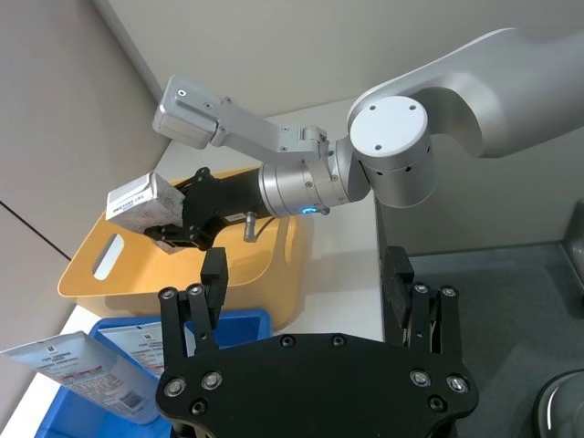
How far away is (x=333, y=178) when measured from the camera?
292 millimetres

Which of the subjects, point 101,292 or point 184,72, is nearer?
point 101,292

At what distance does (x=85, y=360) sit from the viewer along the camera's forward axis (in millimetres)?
323

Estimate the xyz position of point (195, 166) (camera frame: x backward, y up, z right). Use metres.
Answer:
(-0.835, 0.124, -0.222)

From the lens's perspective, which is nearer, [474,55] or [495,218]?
[474,55]

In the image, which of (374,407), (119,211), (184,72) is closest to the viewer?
(374,407)

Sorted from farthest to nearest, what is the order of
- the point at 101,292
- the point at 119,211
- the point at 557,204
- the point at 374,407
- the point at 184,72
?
the point at 557,204, the point at 184,72, the point at 101,292, the point at 119,211, the point at 374,407

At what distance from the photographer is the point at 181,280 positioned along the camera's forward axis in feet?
1.846

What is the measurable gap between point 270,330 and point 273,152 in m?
0.211

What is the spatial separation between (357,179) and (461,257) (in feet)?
3.861

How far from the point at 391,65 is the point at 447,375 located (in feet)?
2.617

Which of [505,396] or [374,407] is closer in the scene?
[374,407]

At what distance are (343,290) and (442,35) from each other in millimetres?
587

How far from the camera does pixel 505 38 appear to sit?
0.855ft

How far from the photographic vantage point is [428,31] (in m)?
0.726

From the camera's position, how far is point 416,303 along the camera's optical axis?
14.6 cm

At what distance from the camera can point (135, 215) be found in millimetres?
345

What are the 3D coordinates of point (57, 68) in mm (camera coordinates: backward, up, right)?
(-660, 281, -435)

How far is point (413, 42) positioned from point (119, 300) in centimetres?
72.9

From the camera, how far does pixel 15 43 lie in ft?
1.928

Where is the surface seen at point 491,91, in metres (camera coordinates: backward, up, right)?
(-0.251, 0.091, 0.141)

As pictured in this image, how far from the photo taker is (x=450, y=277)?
1.264 m

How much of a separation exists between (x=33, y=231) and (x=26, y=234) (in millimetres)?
15
